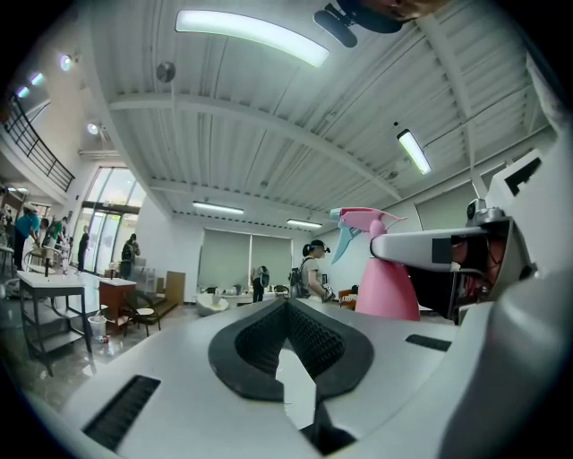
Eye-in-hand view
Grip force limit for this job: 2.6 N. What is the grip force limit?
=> The grip force limit is 2.6 N.
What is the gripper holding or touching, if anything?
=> The gripper seems to be holding or touching a pink spray bottle.
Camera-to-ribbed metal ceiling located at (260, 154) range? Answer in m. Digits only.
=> 1.99
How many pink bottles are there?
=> Just one
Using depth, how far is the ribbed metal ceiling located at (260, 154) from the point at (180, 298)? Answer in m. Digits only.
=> 4.53
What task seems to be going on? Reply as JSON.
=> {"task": "handling a spray bottle"}
